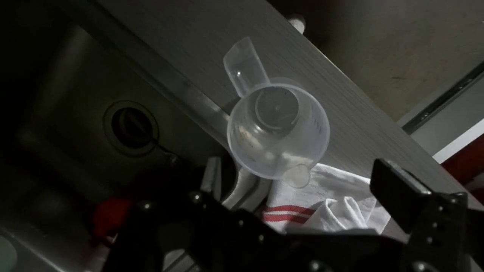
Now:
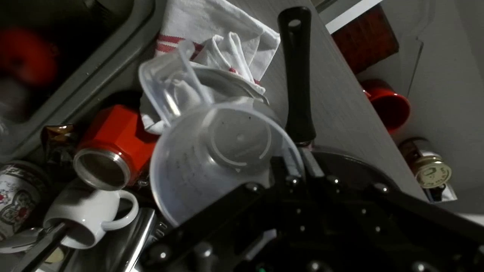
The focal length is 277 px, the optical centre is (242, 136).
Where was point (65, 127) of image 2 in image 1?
out of view
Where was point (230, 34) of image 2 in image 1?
[346, 199]
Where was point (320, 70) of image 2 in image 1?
hidden
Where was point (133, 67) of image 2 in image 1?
hidden
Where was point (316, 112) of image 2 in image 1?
hidden
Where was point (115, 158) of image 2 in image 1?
out of view
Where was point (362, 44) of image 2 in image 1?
[462, 156]
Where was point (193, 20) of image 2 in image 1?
[300, 189]
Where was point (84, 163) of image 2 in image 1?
out of view
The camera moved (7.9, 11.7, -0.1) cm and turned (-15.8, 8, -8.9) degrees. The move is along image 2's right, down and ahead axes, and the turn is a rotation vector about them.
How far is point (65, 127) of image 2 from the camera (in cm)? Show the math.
Match in image 1: out of view, so can't triangulate
Depth by eye ≈ 43.3 cm
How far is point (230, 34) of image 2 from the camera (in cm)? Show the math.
Match in image 1: (346, 199)
Lens distortion: small
Corrected for the turn = (346, 199) rotated by (15.8, -8, 8.9) degrees = (297, 132)
Shift in y = 132 − 34 = 98 px
Pixels from centre = 132 − 136 = -4 px
Depth = (focal length × move down − pixels from centre × move ahead) ÷ shift = (277 × 11.7 − (-4) × (-0.1)) ÷ 98 = (3240.9 − 0.4) ÷ 98 = 3240.5 ÷ 98 = 33.1 cm
